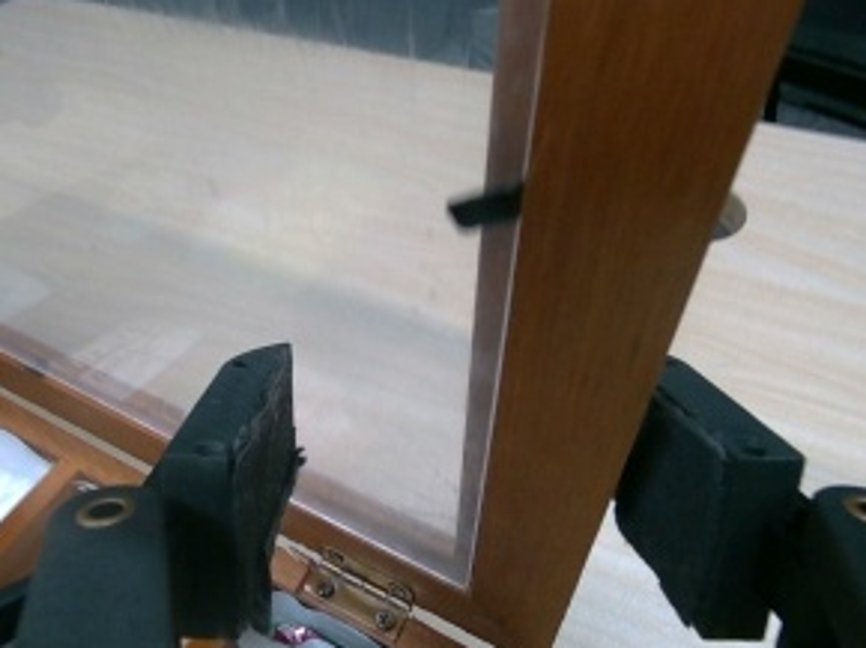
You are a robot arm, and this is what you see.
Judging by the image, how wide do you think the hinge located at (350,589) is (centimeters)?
I'd say 1.3 centimeters.

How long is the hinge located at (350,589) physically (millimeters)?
Best guess, 25 millimeters.

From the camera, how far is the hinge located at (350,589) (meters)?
Somewhere near 0.148 meters.

